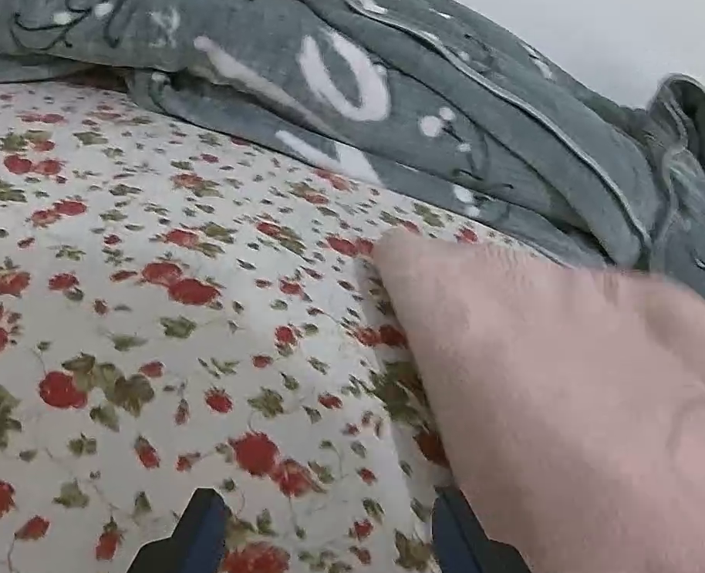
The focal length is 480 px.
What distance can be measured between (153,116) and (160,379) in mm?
281

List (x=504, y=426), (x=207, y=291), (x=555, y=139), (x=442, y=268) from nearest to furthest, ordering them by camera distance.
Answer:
(x=504, y=426) → (x=207, y=291) → (x=442, y=268) → (x=555, y=139)

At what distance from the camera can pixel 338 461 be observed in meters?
0.183

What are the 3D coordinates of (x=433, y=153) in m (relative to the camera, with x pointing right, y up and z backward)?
(0.077, 0.128, -0.437)

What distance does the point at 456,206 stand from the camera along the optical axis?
0.463 metres

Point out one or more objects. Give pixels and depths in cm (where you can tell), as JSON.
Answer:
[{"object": "flowery bed sheet", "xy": [26, 385], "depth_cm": 14.2}, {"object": "grey blanket", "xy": [336, 75], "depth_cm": 37.7}, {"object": "pink sweater", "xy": [583, 414]}]

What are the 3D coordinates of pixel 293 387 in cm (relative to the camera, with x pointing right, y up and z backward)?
(-2.6, -4.5, -20.6)

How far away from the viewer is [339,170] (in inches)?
16.27

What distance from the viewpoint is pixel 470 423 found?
0.191 m

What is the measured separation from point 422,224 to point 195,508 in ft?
1.166

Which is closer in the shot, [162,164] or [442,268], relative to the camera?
[442,268]

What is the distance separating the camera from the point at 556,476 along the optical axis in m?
0.159

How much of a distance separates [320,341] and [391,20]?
34.2 centimetres

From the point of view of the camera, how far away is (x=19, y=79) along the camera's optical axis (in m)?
0.326

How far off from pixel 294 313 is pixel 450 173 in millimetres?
274

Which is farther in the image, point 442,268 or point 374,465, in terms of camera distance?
point 442,268

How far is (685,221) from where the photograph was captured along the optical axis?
52.8 cm

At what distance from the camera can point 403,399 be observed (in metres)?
0.236
